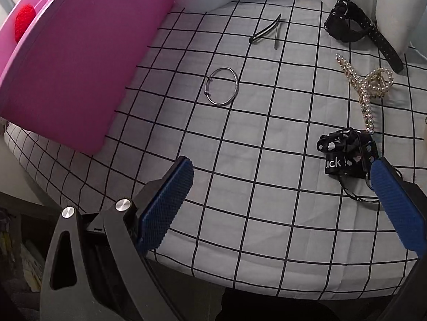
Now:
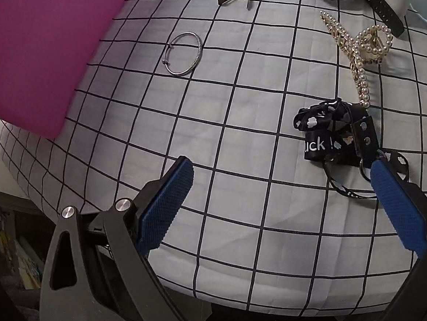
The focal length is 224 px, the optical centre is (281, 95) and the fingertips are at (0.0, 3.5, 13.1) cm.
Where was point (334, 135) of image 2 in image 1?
[347, 155]
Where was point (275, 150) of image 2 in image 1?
[302, 167]
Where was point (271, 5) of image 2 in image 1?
[294, 45]
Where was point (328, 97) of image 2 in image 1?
[342, 125]
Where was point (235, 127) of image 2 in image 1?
[271, 149]
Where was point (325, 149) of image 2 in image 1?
[341, 166]
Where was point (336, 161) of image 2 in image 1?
[348, 174]
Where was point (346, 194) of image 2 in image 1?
[355, 199]
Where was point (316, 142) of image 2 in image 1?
[334, 161]
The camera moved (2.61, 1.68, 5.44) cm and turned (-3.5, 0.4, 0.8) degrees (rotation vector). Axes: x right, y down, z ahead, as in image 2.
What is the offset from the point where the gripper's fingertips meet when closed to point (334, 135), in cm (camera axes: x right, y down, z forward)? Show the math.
In image 1: (347, 155)
Lens distortion: too large to triangulate
Estimated depth: about 17.0 cm
Right of the camera = (x - centre x) * depth / focal length = (334 - 281) * 17.0 / 224 = 4.0 cm
Down from the camera = (y - centre y) * depth / focal length = (135 - 95) * 17.0 / 224 = 3.0 cm
From the fingertips = (right, down, depth) - fingertips = (4.0, 3.0, 17.0) - (0.0, 3.5, 13.1) = (4.0, -0.5, 3.9) cm
Is that point where the fingertips would close? no
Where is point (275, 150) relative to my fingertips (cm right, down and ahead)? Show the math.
In image 1: (302, 167)
Lens distortion: small
Without the rotation = (302, 167) rotated by (3.5, -0.4, -0.8) degrees = (301, 152)
Disparity in x = 301 - 275 = 26 px
Pixels from centre = 301 - 281 = 20 px
Depth = (focal length * move right - pixels from centre * move ahead) / disparity = (224 * 2.61 - 20 * 5.44) / 26 = (584.64 - 108.8) / 26 = 475.84 / 26 = 18.3 cm
Right of the camera = (x - centre x) * depth / focal length = (275 - 281) * 18.3 / 224 = -0.5 cm
Down from the camera = (y - centre y) * depth / focal length = (150 - 95) * 18.3 / 224 = 4.5 cm
From the fingertips = (right, down, depth) - fingertips = (-0.5, 4.5, 18.3) - (0.0, 3.5, 13.1) = (-0.5, 1.0, 5.2) cm
Is that point where the fingertips would close? no
